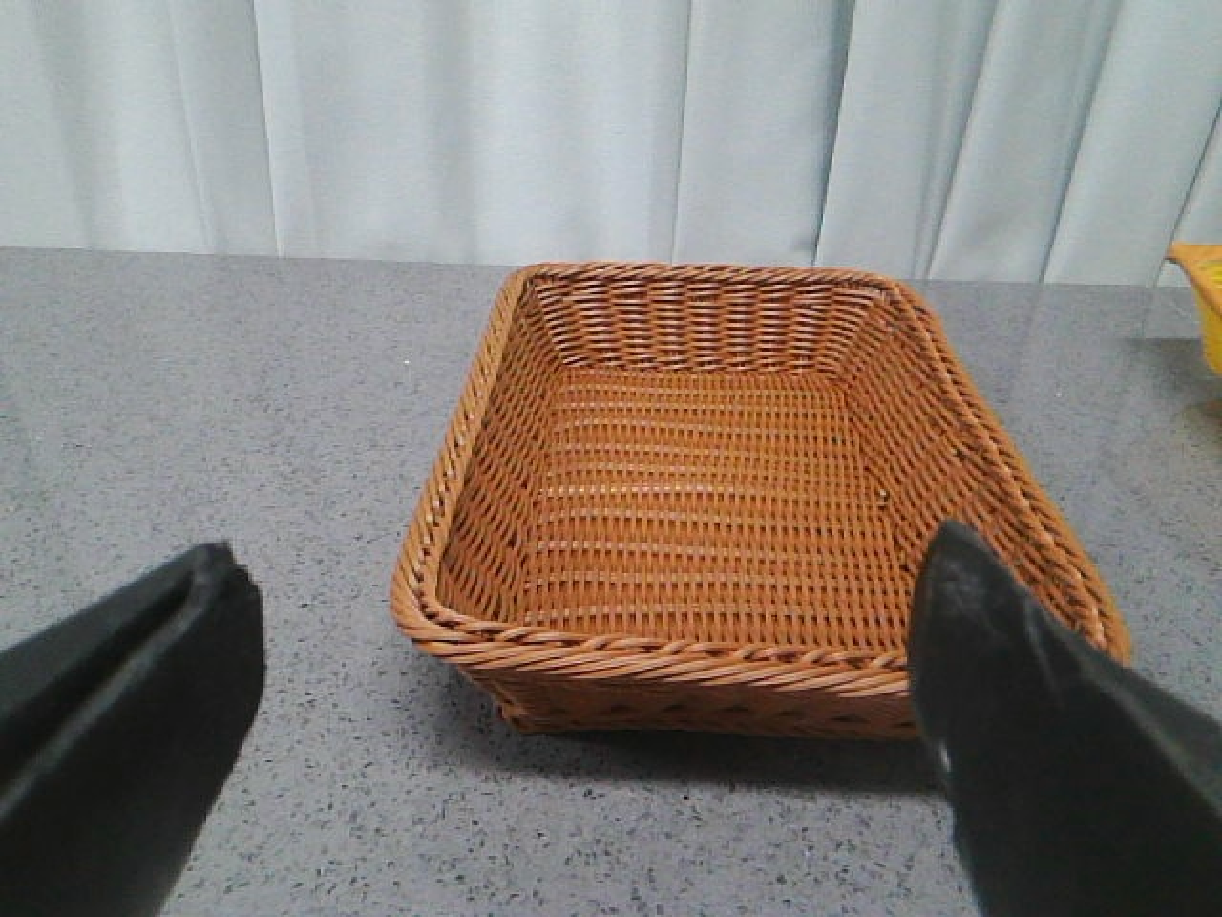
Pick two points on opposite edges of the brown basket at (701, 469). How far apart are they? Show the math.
Real span ≈ 24.3 cm
Opposite edges: (422, 494), (1050, 505)
Span in pixels = sqrt((1050 - 422)^2 + (505 - 494)^2) = 628 px
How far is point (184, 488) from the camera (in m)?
0.475
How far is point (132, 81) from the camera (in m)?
0.680
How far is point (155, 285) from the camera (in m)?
0.702
